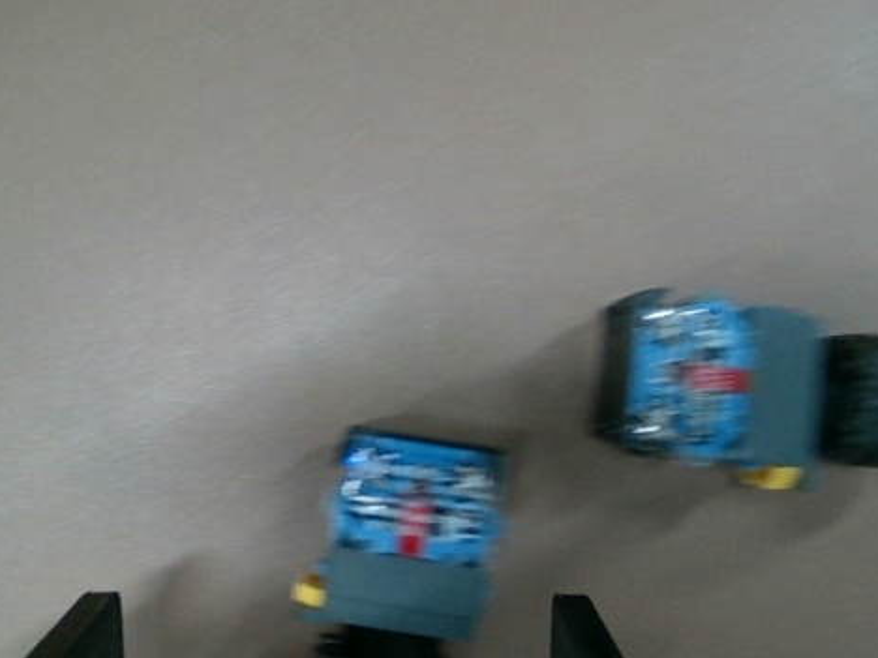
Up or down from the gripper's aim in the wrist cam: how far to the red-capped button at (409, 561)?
0.018 m up
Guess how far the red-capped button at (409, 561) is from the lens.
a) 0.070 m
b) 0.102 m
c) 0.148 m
c
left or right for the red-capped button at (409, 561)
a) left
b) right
b
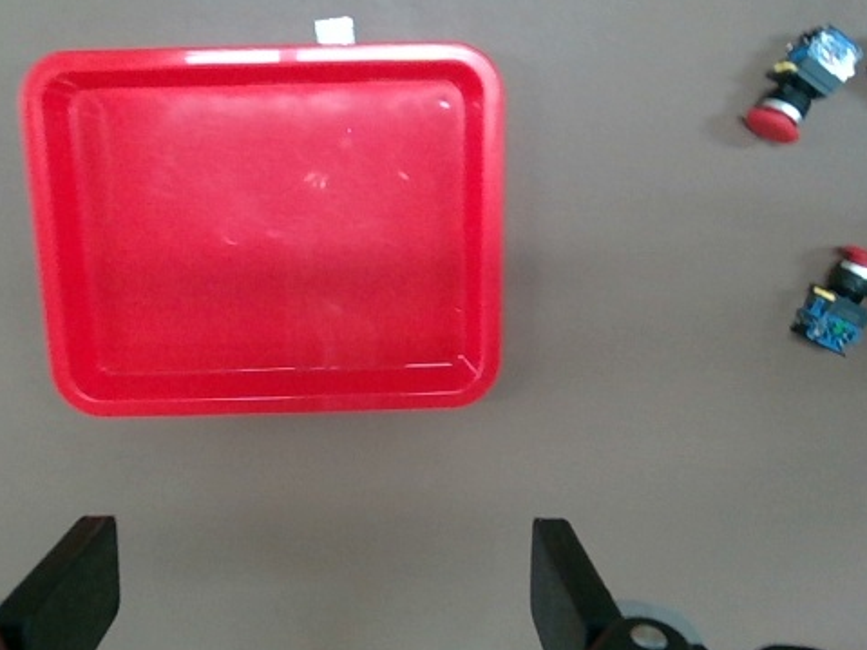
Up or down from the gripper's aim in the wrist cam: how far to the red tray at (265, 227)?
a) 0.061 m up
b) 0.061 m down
a
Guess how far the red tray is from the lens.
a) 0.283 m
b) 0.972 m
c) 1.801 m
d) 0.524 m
d
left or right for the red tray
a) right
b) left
b
